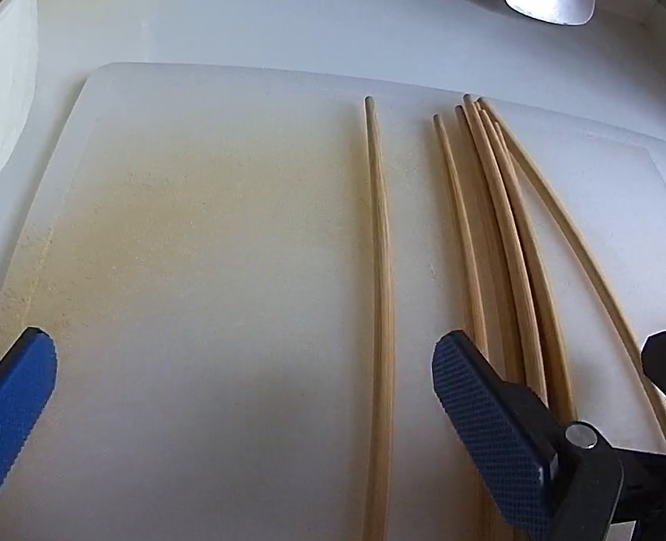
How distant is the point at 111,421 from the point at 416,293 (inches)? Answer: I get 4.3 in.
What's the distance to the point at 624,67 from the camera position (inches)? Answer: It's roughly 13.3 in from the lens.
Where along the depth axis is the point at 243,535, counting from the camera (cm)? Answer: The point at 243,535 sits about 12.1 cm away.
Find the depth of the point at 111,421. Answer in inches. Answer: Maybe 5.0 in.
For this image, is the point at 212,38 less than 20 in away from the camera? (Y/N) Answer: Y.
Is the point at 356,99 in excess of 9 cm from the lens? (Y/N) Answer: Y.
